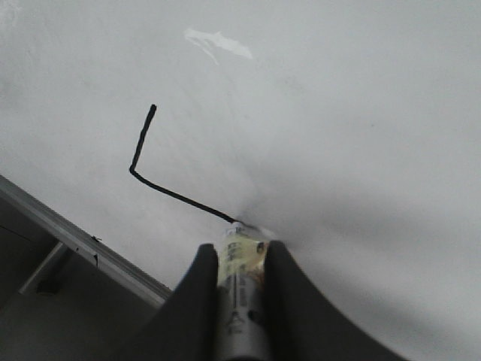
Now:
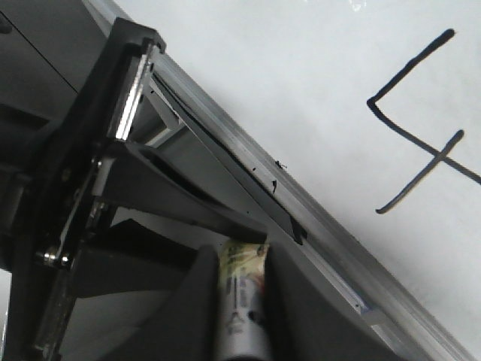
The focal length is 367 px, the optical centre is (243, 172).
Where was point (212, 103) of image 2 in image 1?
[32, 199]
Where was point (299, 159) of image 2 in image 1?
[106, 229]
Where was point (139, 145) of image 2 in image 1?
moved
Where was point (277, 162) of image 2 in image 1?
[93, 237]
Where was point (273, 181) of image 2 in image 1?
[95, 255]
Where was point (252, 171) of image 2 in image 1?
[76, 251]
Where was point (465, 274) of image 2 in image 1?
hidden
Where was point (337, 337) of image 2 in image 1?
on the gripper
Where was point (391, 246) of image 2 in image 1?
hidden
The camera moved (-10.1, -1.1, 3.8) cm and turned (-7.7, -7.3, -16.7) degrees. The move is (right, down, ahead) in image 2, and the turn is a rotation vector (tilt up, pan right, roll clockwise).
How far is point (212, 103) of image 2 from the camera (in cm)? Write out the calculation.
In image 1: (32, 199)
Lens distortion: small
Without the rotation = (32, 199) rotated by (7.7, 7.3, 16.7) degrees = (96, 98)
Shift in x = 96 - 212 = -116 px
Pixels from centre = 96 - 243 = -147 px
Depth = (focal length × move right - pixels from centre × move ahead) / shift = (367 × (-10.1) - (-147) × 3.8) / (-116) = (-3706.7 - (-558.6)) / (-116) = -3148.1 / (-116) = 27.1 cm
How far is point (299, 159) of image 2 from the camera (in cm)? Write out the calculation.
In image 1: (106, 229)
Lens distortion: small
Without the rotation = (106, 229) rotated by (7.7, 7.3, 16.7) degrees = (154, 145)
Shift in x = 154 - 299 = -145 px
Pixels from centre = 154 - 243 = -89 px
Depth = (focal length × move right - pixels from centre × move ahead) / shift = (367 × (-10.1) - (-89) × 3.8) / (-145) = (-3706.7 - (-338.2)) / (-145) = -3368.5 / (-145) = 23.2 cm
